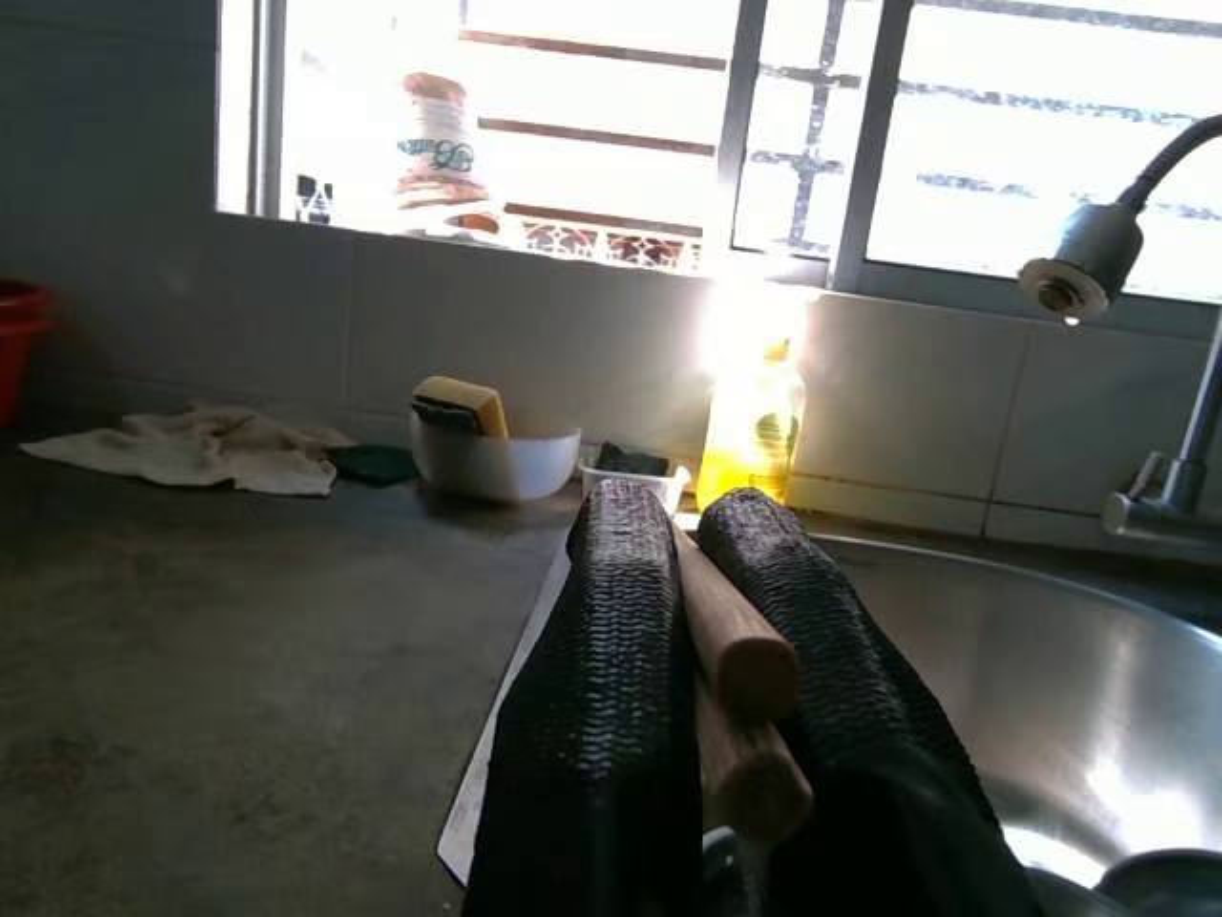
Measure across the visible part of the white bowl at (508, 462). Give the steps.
Actual size ≈ 12.4 cm
Edges: (413, 454), (573, 469)
Size in pixels = √((573 − 413)² + (469 − 454)²) = 161 px
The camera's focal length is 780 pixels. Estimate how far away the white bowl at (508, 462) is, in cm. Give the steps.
Distance from the camera = focal length × actual size / size in pixels = 780 × 12.4 / 161 = 60.1 cm
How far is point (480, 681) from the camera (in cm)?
33.8
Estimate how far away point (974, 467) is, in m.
0.678
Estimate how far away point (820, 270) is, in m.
0.725
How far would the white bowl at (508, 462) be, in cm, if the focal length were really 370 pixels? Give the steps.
Distance from the camera = focal length × actual size / size in pixels = 370 × 12.4 / 161 = 28.5 cm
